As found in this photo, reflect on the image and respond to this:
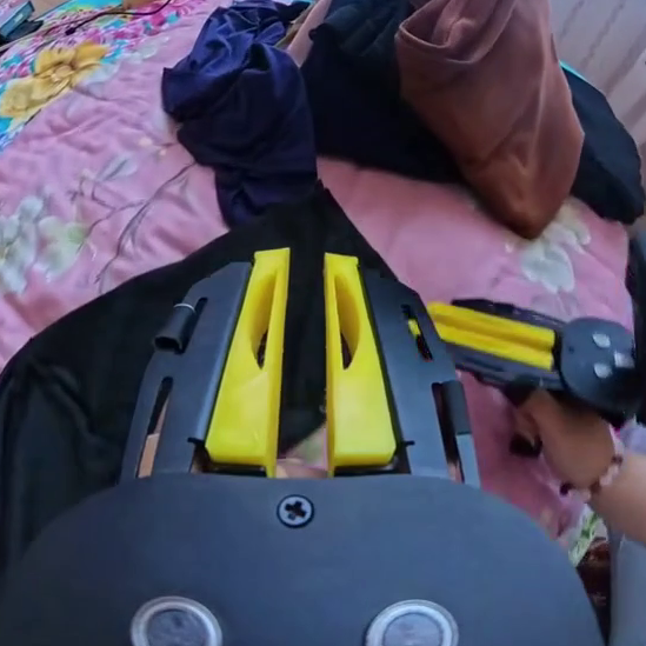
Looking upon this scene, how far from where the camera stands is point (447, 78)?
0.23 m

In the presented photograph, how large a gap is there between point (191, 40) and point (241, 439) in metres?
0.58

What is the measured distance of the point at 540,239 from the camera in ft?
1.08

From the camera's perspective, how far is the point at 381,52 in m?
0.23

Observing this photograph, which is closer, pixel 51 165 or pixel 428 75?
pixel 428 75

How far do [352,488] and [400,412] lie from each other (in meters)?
0.02

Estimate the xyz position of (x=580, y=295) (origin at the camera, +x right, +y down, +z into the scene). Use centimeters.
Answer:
(29.3, -1.5, 31.3)

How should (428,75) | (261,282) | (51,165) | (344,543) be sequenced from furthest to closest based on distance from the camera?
(51,165) → (428,75) → (261,282) → (344,543)

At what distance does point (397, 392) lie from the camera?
3.05 inches

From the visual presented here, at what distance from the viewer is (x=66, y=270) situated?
24.6cm

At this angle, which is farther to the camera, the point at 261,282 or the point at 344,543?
the point at 261,282

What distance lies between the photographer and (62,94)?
0.32 meters

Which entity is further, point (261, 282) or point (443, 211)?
point (443, 211)

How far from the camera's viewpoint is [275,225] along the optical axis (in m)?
0.29

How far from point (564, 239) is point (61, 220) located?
1.841 feet

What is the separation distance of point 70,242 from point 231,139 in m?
0.19

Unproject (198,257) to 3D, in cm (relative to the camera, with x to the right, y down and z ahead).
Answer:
(-10.8, -5.4, 26.8)

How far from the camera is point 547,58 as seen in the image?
0.824 ft

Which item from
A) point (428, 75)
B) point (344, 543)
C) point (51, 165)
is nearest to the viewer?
point (344, 543)

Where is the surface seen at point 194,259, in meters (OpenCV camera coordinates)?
(-0.110, -0.052, 0.267)

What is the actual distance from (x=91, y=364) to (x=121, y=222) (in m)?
0.13

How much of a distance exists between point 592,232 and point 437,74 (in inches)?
11.82

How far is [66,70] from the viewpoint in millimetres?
330
